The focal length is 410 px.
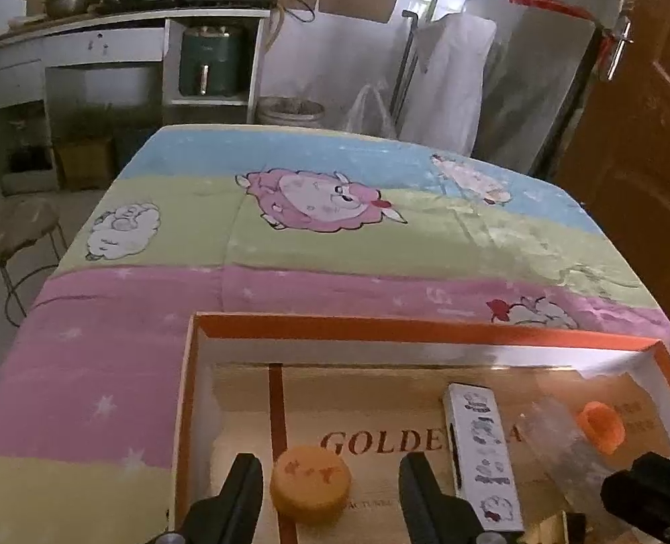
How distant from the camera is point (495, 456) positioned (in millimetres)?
151

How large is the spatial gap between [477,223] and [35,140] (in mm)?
1821

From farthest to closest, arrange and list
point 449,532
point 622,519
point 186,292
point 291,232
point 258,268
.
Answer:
point 291,232
point 258,268
point 186,292
point 622,519
point 449,532

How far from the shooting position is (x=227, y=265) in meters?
0.24

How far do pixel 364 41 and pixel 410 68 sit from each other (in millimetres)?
270

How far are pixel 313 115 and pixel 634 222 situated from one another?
128.2 cm

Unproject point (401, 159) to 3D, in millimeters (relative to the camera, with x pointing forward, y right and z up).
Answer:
(435, 71, 125)

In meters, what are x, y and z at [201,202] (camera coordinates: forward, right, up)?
(0.301, -0.100, 0.056)

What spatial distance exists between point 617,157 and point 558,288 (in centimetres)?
68.6

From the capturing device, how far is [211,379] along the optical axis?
17.2 centimetres

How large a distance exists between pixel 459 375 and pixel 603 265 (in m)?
0.28

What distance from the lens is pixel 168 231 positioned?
0.868 ft

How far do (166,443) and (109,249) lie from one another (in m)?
0.15

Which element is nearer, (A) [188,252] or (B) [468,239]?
(A) [188,252]

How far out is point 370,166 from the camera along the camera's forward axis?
40.0 centimetres

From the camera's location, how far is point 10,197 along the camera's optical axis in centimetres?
144.0

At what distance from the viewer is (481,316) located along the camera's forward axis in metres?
0.25

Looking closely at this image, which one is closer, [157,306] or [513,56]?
[157,306]

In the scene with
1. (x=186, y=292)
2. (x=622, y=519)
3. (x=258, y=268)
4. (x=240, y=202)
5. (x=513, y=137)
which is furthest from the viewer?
(x=513, y=137)

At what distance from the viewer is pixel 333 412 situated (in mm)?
172

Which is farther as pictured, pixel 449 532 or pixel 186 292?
pixel 186 292

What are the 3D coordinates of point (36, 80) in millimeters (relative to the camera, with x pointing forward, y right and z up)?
(1162, -1120, 821)

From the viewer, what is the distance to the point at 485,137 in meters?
1.45
